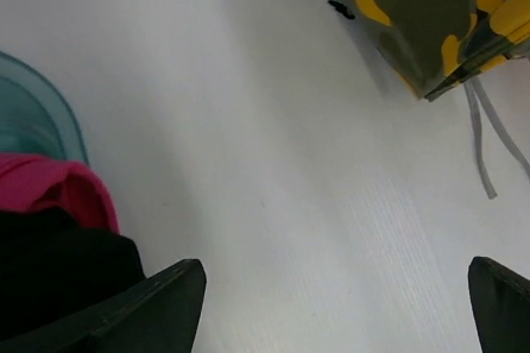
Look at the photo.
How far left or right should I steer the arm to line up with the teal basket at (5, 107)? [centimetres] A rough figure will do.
left 25 cm

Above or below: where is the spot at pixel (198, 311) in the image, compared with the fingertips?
below

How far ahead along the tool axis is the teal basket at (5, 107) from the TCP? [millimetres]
197 mm

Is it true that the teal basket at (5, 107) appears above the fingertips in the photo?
yes

